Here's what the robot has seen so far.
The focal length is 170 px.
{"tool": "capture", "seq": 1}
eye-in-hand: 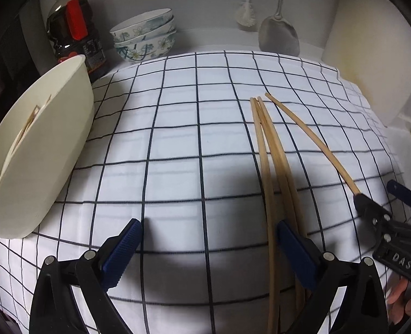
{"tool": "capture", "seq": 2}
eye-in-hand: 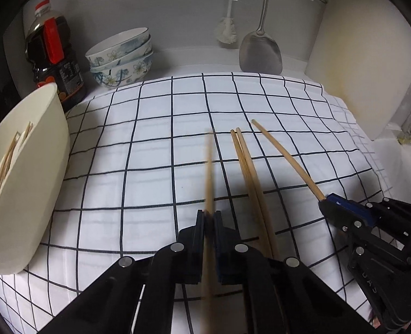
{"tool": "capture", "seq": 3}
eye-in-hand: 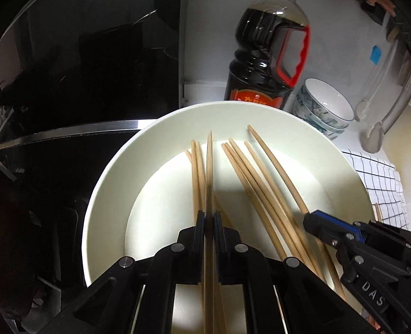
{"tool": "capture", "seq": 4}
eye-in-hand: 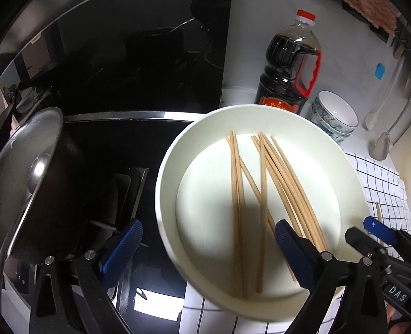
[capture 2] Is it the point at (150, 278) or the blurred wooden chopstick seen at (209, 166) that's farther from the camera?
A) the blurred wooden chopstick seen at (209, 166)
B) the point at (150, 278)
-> A
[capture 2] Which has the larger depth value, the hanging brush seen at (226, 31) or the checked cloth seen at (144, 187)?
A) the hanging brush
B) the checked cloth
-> A
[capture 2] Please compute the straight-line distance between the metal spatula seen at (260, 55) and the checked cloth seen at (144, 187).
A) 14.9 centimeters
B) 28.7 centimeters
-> B
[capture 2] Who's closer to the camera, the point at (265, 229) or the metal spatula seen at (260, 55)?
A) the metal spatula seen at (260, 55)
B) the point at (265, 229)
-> B
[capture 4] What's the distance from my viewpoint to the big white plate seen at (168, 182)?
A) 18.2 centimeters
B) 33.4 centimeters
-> A
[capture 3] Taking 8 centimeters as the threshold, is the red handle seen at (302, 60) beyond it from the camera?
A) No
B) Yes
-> B
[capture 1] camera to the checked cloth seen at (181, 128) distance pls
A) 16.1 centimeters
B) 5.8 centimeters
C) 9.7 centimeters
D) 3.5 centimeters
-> A
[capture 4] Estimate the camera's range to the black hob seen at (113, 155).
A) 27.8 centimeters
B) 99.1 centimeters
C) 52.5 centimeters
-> A
